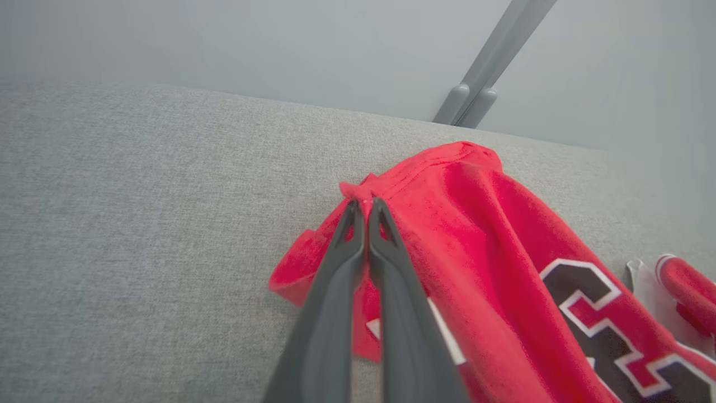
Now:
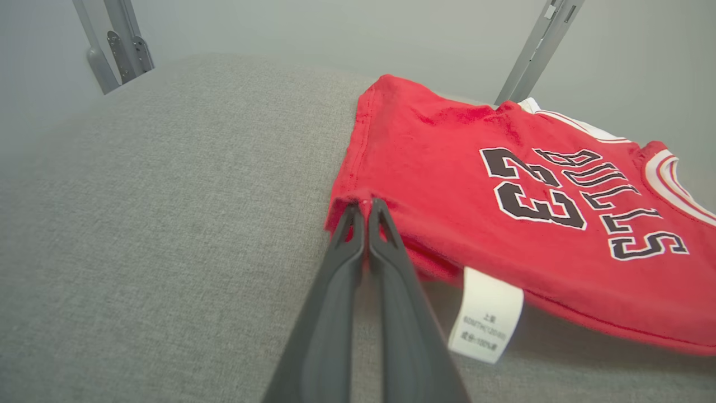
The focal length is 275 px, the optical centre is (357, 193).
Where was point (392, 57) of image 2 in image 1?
[325, 25]
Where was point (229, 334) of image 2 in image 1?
out of view
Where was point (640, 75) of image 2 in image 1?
[645, 55]
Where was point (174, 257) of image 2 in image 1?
out of view
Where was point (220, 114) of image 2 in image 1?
out of view
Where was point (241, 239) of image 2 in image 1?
out of view
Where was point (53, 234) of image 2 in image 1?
out of view
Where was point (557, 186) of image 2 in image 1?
out of view
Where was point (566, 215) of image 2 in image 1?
out of view
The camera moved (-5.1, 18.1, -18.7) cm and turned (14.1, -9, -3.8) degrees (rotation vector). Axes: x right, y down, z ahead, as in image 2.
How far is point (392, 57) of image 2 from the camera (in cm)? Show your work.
Same point in image 1: (325, 25)
Lens distortion: small
Corrected for the turn = (325, 25) rotated by (-14.1, 9, 3.8) degrees = (377, 107)
Shift in y = 107 - 57 = 50 px
Pixels from centre = 107 - 193 = -86 px
Depth = (focal length · move down - pixels from centre · move ahead) / shift = (275 · 18.1 - (-86) · (-18.7)) / 50 = (4977.5 - 1608.2) / 50 = 3369.3 / 50 = 67.4 cm
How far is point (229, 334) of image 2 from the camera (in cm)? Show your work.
Same point in image 1: out of view, so can't triangulate
Estimated depth ≈ 14.5 cm
